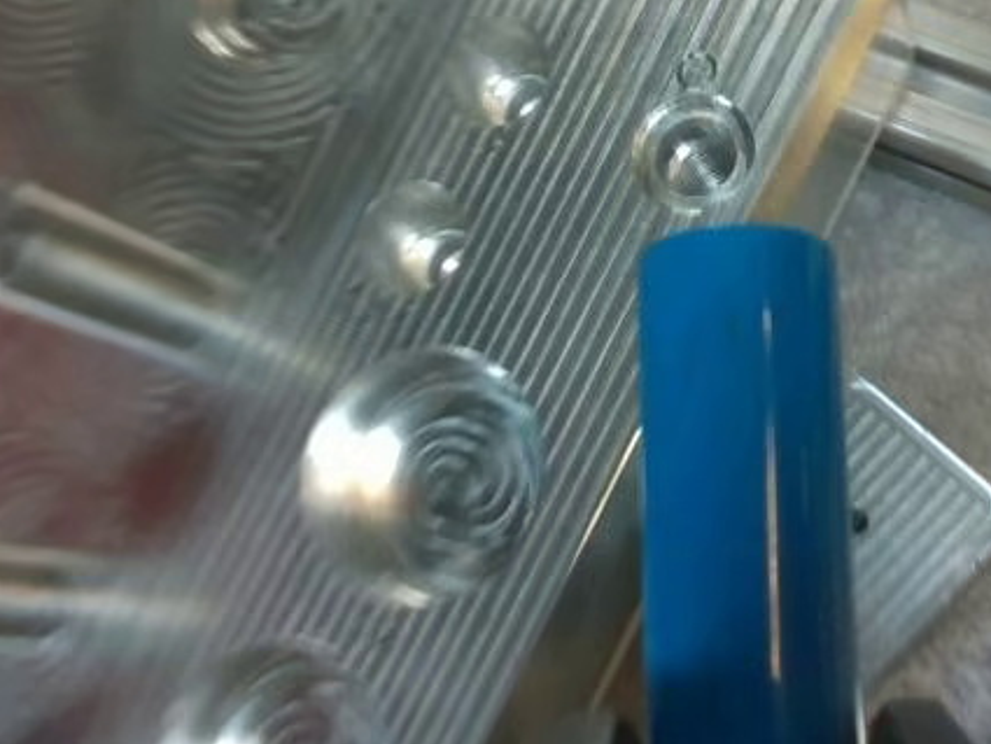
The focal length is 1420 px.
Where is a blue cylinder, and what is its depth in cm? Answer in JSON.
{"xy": [744, 495], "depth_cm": 9.1}
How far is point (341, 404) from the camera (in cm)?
22.9
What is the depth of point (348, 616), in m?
0.22
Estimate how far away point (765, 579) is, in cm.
9.0
